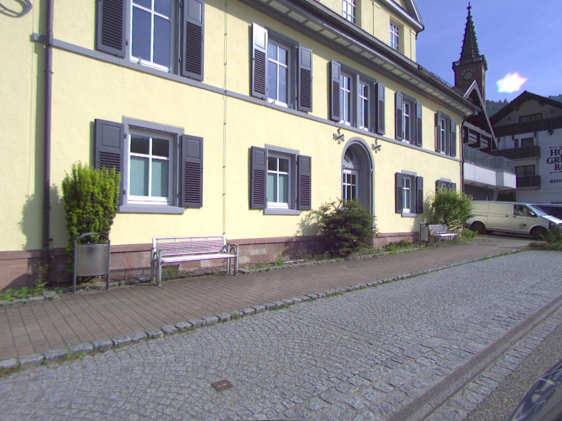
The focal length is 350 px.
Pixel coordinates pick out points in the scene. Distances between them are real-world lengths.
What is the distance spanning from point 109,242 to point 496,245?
14.3 meters

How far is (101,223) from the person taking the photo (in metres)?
5.91

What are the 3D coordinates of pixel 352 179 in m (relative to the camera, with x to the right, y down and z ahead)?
(3.07, -1.29, 15.12)

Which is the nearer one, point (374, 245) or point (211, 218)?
point (211, 218)

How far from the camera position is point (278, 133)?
9657 mm

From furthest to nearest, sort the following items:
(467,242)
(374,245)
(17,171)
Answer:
(467,242), (374,245), (17,171)

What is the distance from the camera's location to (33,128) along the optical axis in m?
5.83

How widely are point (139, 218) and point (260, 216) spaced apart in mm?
3227

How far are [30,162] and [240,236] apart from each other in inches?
182

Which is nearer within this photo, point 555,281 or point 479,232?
point 555,281

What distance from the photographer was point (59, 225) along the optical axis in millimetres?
6078

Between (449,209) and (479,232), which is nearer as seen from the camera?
(449,209)

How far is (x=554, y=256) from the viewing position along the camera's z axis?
11.2m

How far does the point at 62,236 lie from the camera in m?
6.11

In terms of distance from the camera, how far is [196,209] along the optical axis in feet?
26.0

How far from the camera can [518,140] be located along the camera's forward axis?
3697cm

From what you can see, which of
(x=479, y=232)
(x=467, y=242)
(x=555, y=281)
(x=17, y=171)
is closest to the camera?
(x=17, y=171)

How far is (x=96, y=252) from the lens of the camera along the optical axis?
5479mm

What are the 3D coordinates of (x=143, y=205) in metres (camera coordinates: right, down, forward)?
(-2.88, -0.11, 7.21)

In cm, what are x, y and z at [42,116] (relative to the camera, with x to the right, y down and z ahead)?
(-414, -157, 591)

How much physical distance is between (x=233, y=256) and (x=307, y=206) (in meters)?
3.83

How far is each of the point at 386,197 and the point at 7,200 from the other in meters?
11.6

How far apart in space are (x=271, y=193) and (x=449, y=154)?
11653 millimetres
